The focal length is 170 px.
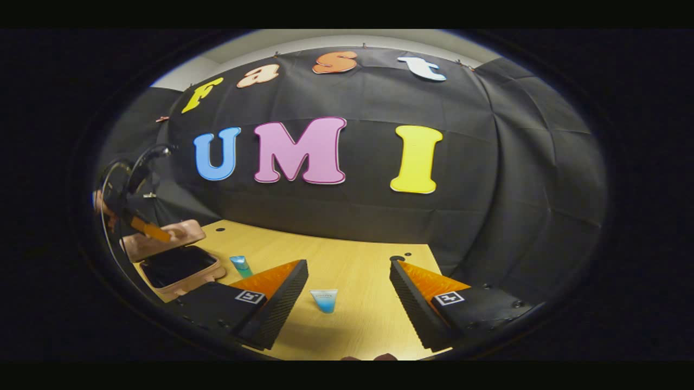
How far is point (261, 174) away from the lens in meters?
0.588

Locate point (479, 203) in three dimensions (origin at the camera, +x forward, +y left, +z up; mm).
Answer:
(524, -572, 20)

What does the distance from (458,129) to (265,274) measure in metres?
0.712

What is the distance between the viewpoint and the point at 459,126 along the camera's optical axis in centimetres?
42.5

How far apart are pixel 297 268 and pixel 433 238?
0.647 metres

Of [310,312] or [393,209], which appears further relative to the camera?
[393,209]

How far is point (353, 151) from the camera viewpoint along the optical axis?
52.6cm

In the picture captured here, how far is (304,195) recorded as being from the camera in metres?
0.609

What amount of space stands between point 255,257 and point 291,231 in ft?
0.743

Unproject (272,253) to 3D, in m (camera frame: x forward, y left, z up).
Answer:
(0.554, 0.283, -0.197)

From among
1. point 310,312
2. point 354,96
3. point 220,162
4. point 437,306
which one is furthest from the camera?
point 220,162

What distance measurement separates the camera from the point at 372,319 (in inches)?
11.10

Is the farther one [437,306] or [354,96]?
[354,96]

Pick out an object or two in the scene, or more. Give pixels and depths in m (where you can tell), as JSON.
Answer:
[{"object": "tube", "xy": [323, 299], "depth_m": 0.268}, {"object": "teal bottle", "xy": [241, 265]}, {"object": "pink suitcase", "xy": [170, 255]}]

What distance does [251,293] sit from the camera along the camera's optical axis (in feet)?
0.229

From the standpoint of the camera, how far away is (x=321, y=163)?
21.67 inches

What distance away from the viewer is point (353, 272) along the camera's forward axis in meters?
0.485

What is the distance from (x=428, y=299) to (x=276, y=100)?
0.766m
